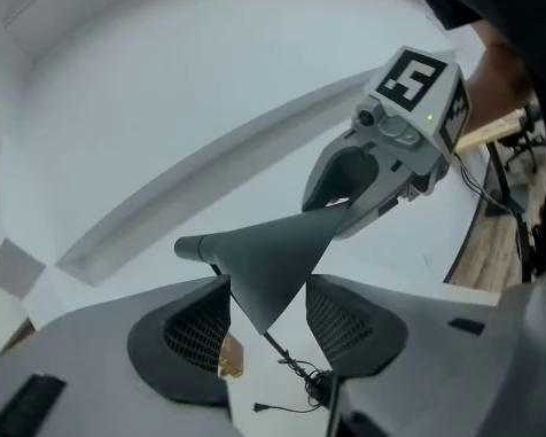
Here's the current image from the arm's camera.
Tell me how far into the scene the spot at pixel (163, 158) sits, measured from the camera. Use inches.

19.1

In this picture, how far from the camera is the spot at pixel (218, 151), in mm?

634

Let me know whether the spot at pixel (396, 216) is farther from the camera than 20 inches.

yes

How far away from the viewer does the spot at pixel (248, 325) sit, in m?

0.688

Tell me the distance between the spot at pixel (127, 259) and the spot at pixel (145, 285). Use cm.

12.7

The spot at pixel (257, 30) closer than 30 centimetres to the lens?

no

